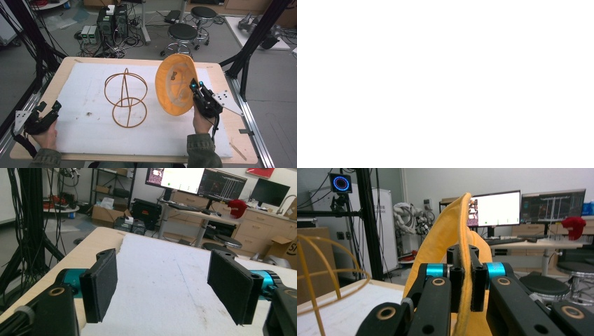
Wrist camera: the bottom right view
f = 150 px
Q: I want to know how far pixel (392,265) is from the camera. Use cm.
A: 268 centimetres
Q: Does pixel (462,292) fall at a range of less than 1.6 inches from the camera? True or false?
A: False
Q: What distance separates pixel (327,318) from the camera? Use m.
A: 0.44 metres
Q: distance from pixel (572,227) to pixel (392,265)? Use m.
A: 2.49 metres
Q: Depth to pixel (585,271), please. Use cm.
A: 130 centimetres
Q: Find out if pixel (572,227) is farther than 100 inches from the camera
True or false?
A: False
